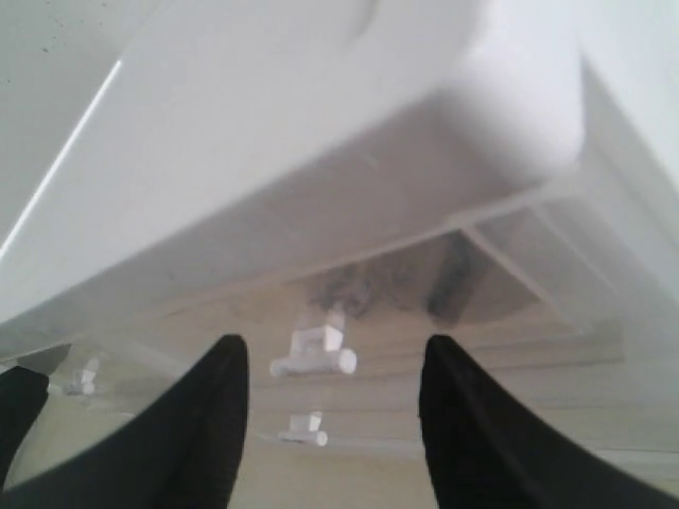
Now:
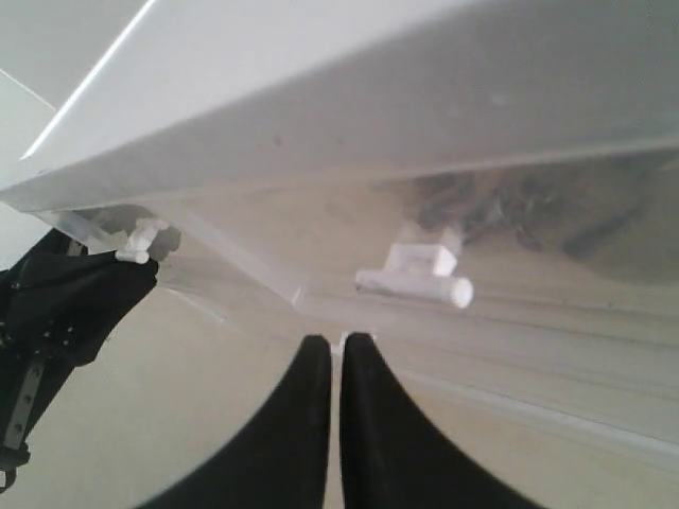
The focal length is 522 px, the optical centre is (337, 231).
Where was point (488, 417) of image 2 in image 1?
hidden
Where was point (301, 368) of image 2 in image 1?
on the gripper
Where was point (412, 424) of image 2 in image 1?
on the gripper
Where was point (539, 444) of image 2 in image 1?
hidden
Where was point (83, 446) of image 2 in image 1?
out of view
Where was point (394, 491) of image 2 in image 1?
on the gripper
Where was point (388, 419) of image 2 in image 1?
on the gripper
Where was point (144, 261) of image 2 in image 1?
[96, 389]
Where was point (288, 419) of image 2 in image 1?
on the gripper
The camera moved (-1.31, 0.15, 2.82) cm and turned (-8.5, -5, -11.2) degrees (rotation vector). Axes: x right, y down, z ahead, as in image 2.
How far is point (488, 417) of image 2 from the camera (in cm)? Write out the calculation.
Same point in image 1: hidden, so can't triangulate
Estimated depth ≈ 27.5 cm
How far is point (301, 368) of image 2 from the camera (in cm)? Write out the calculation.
Same point in image 1: it moves with the camera, so can't triangulate
Estimated depth ≈ 9.8 cm
